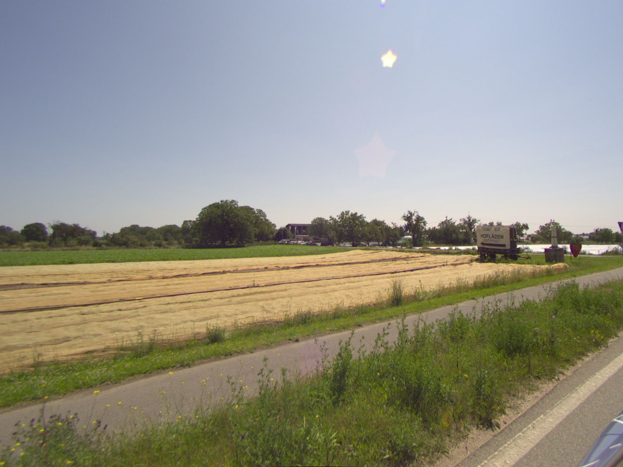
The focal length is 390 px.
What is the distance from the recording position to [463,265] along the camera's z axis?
30.1m

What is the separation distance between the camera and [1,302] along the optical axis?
1597 centimetres

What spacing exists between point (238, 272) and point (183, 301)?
15337 mm

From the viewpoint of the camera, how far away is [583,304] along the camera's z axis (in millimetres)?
7165

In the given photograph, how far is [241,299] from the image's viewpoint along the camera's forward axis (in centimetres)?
1516

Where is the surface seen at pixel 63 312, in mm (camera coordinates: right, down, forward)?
(-8324, 2547, 13122)

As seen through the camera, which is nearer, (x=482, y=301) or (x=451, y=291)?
(x=482, y=301)

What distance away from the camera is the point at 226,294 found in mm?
17013

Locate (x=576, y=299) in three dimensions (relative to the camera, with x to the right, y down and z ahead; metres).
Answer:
(5.06, 1.20, 7.33)

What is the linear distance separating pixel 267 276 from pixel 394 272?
8890mm

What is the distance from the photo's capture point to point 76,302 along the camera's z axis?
15.5 metres

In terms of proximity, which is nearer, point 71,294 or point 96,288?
point 71,294

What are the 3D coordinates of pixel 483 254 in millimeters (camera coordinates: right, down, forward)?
(15869, 1838, 35482)

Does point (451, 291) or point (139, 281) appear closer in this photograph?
point (451, 291)

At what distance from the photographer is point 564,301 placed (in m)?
7.32

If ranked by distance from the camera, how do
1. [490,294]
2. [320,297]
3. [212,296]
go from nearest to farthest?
[490,294], [320,297], [212,296]

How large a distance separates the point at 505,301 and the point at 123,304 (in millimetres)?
13226

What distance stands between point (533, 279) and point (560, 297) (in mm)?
10701

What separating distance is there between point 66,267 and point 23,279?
1362cm

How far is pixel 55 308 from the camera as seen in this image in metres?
14.4

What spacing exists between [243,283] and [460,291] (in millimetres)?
11346

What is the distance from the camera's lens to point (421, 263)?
33707 mm

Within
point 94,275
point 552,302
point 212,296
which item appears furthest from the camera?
point 94,275
